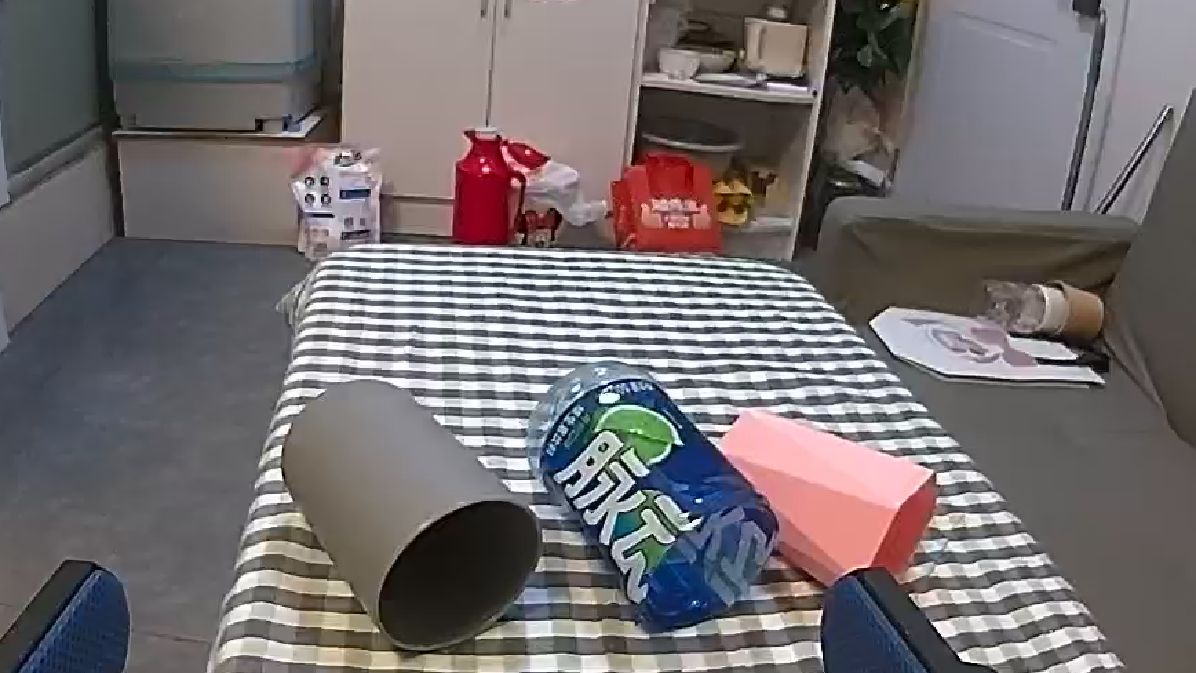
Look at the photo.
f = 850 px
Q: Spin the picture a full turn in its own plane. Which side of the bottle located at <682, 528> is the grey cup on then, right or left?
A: Left.
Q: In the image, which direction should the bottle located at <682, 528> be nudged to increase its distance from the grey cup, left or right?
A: Right.
